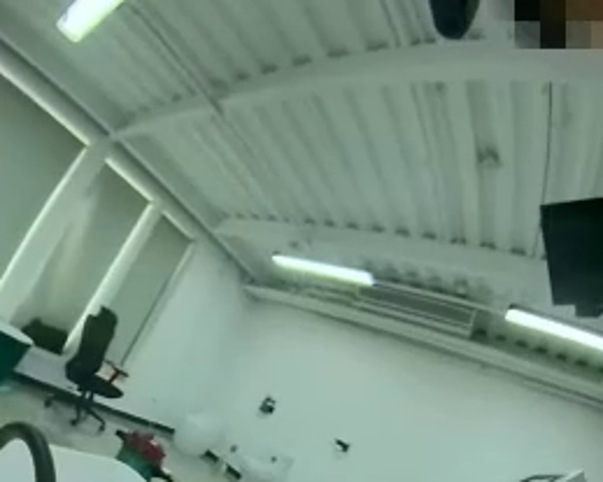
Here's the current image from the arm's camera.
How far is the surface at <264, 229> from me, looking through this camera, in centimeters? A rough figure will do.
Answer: It's 420 cm away.
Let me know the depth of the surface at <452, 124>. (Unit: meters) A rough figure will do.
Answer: Approximately 2.25 m.
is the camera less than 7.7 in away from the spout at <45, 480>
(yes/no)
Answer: no
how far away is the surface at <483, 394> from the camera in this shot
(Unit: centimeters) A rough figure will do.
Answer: Roughly 380 cm.
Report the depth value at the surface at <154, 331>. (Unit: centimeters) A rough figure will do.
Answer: 415 cm from the camera.
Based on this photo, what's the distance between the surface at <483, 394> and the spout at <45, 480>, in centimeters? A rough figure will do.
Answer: Estimated: 447 cm.
